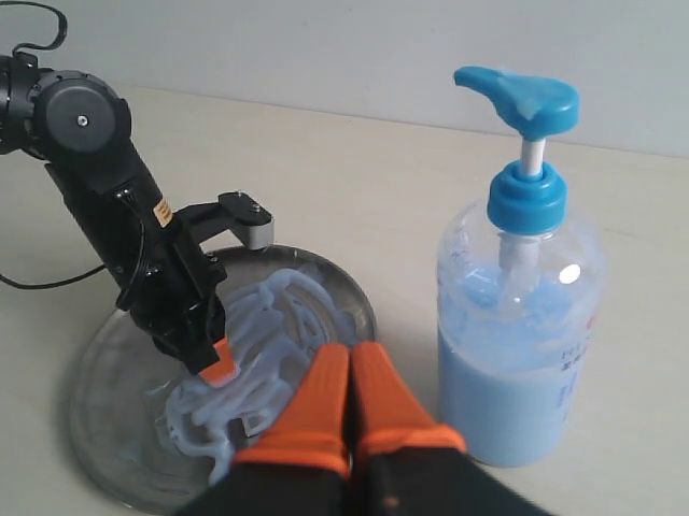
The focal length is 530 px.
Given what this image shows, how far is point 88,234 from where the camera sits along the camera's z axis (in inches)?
13.80

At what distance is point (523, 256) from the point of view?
25.8 cm

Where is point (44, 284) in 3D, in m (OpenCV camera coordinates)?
(-0.308, 0.049, 0.553)

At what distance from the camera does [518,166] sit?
0.247 m

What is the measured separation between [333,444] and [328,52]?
0.654m

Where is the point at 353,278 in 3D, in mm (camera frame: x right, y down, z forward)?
(10, 40, 508)

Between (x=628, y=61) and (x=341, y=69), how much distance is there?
0.326m

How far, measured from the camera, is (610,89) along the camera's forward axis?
55.9cm

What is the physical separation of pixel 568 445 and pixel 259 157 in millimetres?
476

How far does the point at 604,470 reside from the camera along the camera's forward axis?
0.355m

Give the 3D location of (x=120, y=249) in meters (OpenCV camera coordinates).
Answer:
(-0.146, 0.008, 0.350)

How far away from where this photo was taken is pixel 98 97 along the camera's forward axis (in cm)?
31.2

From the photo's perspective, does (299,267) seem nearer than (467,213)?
No

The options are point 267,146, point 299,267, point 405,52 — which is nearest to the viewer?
point 299,267

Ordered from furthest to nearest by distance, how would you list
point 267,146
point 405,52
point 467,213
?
1. point 267,146
2. point 405,52
3. point 467,213

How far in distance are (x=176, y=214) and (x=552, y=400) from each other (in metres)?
0.270

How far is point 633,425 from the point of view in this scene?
374mm

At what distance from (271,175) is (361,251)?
17.9 centimetres

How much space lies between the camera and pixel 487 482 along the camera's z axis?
6.8cm

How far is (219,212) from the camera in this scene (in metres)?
0.388

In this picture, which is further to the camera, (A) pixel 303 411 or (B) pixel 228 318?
(B) pixel 228 318

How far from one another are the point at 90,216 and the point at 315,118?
44.0cm

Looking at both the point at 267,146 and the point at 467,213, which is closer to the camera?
the point at 467,213
